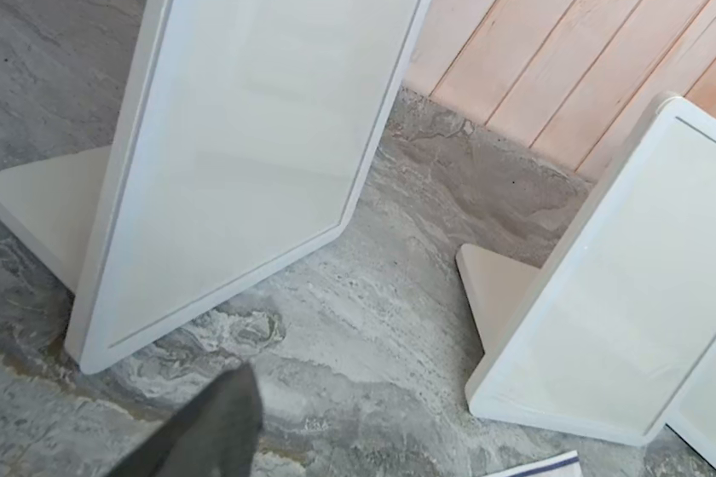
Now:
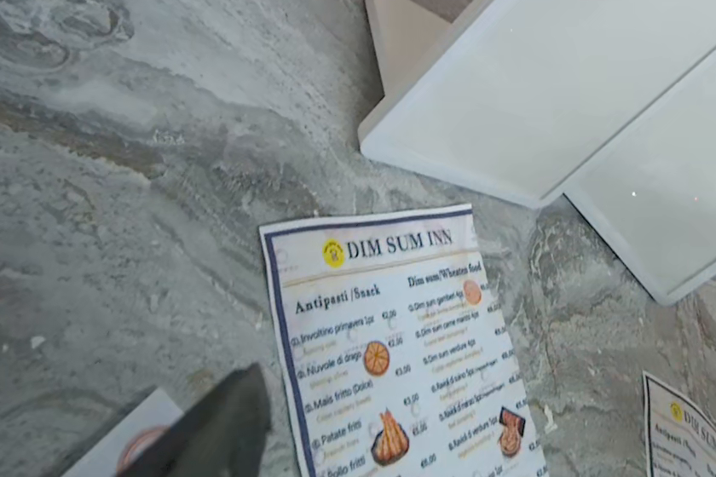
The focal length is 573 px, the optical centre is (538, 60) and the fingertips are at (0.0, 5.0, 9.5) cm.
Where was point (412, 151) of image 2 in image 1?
[516, 403]
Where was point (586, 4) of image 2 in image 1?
[647, 239]
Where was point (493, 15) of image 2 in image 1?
[570, 265]
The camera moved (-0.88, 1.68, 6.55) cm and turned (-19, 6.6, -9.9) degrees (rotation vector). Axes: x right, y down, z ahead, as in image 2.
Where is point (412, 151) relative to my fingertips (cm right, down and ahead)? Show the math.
In image 1: (516, 403)
Lens distortion: small, but non-square pixels can throw off triangulation
Depth by eye: about 32.6 cm
Right of the camera: about -7.1 cm
Down from the camera: about 4.8 cm
From the fingertips = (right, down, depth) - fingertips = (-7.1, 4.8, 32.6) - (0.0, 5.0, 9.5) = (-7.1, -0.2, 23.1) cm
Is that point where the fingertips would close? no
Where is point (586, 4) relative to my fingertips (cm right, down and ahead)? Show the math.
In image 1: (647, 239)
Lens distortion: small, but non-square pixels can throw off triangulation
Depth by eye: about 30.4 cm
Right of the camera: about 2.5 cm
Down from the camera: about -2.8 cm
From the fingertips = (right, down, depth) - fingertips = (2.5, -2.8, 30.4) - (0.0, 5.0, 9.5) = (2.5, -7.8, 20.9) cm
Is that point where the fingertips would close? no
